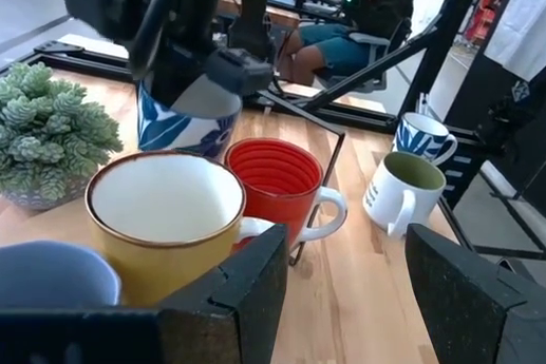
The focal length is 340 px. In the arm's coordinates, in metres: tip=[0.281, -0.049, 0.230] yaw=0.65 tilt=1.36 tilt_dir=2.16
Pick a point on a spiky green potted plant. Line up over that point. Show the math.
Spiky green potted plant: pixel (50, 138)
Going straight down, the gripper lands: below the image
Error right in the image ≈ -0.248 m
Error up in the image ≈ 0.216 m
Image right, in the arm's axes = (cos(yaw), sin(yaw)) = (cos(0.65), sin(0.65)) = (0.796, 0.605)
Image up, in the arm's axes = (-sin(yaw), cos(yaw)) = (-0.605, 0.796)
Move = error right × image right + error up × image up = -0.248 × (0.796, 0.605) + 0.216 × (-0.605, 0.796) = (-0.328, 0.022) m
Target = tip + move = (0.281, -0.049) + (-0.328, 0.022) = (-0.047, -0.027) m
Length of the move = √((-0.328)² + 0.022²) = 0.329 m
Lined up before moving (within 0.02 m)? 0.329 ≥ 0.02, so no
